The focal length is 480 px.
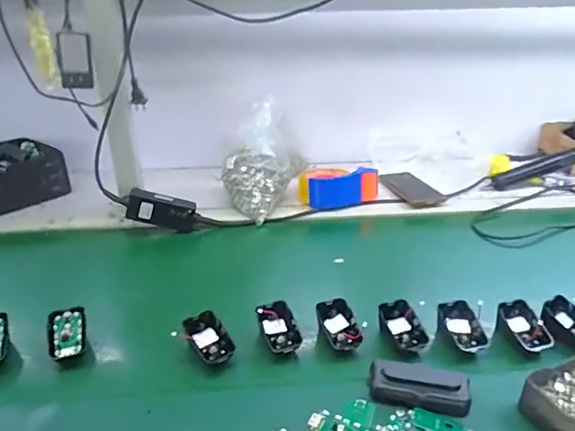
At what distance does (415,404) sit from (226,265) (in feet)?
1.47

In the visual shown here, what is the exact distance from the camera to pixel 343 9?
102.2cm

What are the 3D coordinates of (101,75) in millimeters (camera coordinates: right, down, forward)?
(-306, -230, 792)

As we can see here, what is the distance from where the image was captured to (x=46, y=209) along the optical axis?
2.991 feet

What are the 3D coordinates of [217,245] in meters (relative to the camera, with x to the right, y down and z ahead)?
(-0.125, 0.054, 0.862)

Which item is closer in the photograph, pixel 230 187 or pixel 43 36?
pixel 43 36

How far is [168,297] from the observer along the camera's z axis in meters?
0.88

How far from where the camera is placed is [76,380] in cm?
54.6

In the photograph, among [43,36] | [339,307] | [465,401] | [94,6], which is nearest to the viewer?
[43,36]

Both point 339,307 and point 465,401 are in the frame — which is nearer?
point 465,401

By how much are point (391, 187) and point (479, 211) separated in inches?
7.65

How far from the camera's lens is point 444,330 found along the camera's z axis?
0.61 meters

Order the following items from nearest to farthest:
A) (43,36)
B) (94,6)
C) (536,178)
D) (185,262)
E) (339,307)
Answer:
1. (43,36)
2. (339,307)
3. (94,6)
4. (185,262)
5. (536,178)

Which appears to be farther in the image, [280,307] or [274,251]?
[274,251]

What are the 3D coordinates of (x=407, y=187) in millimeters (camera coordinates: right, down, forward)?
(265, -62, 1051)

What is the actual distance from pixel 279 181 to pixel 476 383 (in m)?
0.51

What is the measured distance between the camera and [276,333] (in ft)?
1.97

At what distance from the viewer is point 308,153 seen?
3.755 ft

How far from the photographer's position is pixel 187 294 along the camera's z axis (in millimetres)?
868

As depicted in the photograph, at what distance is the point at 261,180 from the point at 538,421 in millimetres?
581

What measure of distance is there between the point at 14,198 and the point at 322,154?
65.8 cm

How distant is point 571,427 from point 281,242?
0.55m

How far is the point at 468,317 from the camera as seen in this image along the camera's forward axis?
1.997 ft
